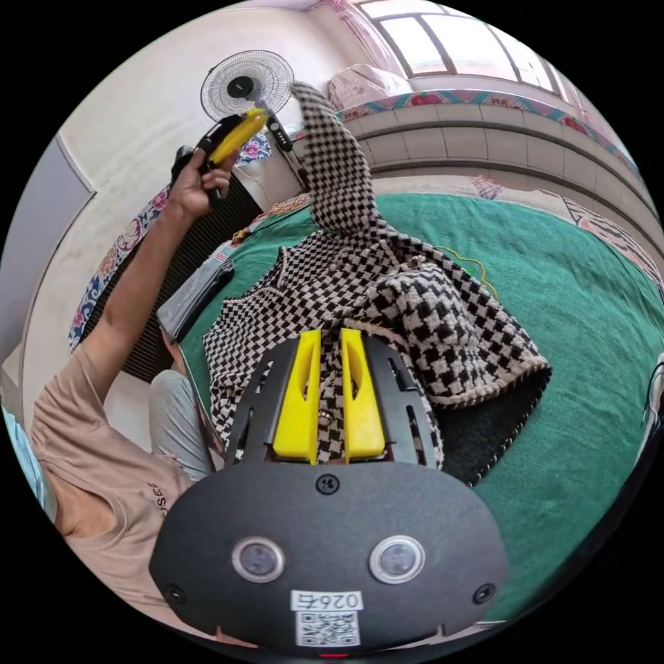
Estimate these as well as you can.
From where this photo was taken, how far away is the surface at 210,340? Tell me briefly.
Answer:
I'd estimate 494 millimeters.
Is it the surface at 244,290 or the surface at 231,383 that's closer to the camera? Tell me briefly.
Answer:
It looks like the surface at 231,383 is nearer.
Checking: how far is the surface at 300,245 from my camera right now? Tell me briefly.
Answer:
Depth: 488 millimeters.
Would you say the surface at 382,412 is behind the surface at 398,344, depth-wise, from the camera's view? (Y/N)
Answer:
N
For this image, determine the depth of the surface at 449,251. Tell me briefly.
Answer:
I'd estimate 313 millimeters.
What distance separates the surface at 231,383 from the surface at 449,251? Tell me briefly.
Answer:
~497 millimeters
